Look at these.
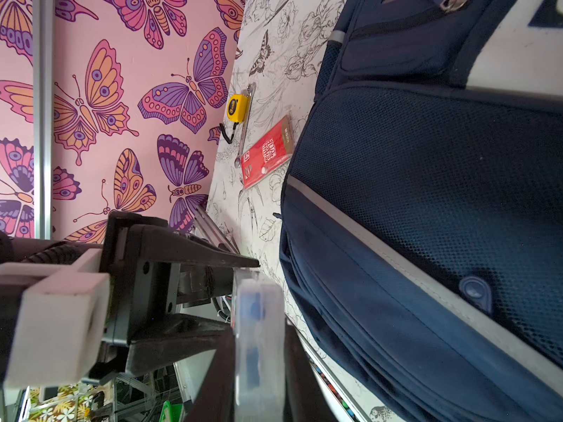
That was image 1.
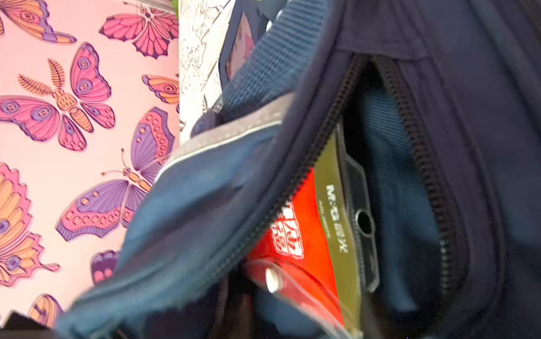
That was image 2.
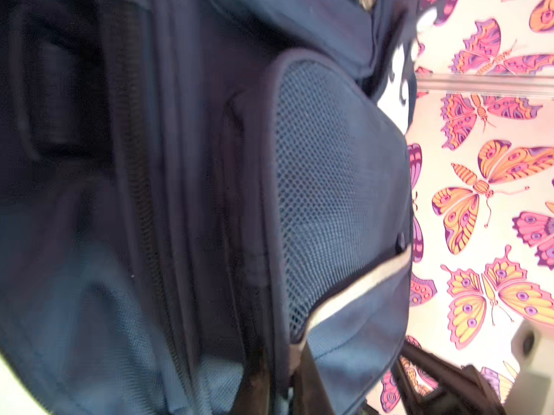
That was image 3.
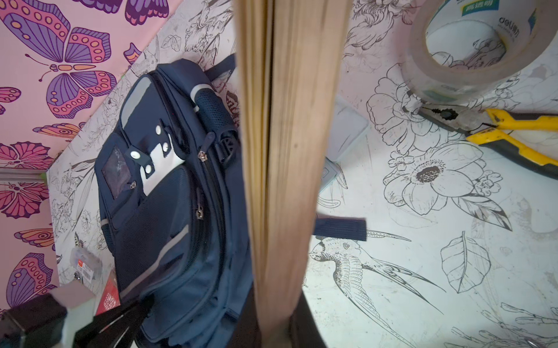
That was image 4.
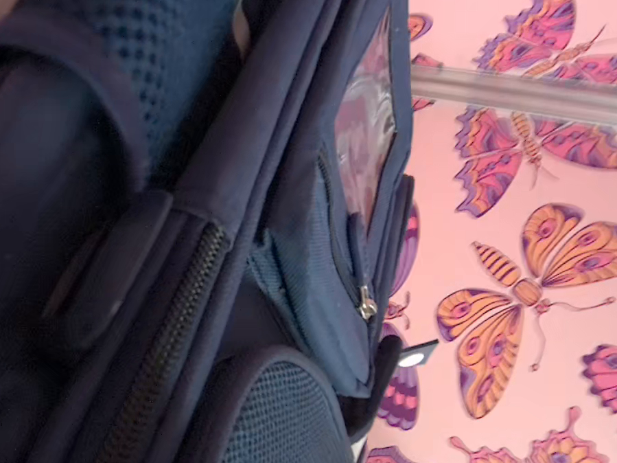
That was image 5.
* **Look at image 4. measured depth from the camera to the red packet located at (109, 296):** 45.8 cm.
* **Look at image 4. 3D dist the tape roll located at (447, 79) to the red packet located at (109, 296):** 70.8 cm.
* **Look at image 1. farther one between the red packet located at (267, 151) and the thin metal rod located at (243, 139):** The thin metal rod.
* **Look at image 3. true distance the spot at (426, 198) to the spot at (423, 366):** 61.3 cm.
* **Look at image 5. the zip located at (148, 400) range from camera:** 7.9 cm.
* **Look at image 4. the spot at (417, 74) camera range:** 20.1 cm.
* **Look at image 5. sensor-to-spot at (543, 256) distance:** 75.8 cm.
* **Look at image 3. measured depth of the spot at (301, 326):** 8.3 cm.
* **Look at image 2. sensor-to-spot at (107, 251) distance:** 66.7 cm.
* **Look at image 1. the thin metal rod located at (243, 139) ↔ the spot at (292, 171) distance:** 31.8 cm.
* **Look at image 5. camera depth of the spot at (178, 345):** 8.5 cm.
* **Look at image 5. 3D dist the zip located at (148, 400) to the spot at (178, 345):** 1.1 cm.
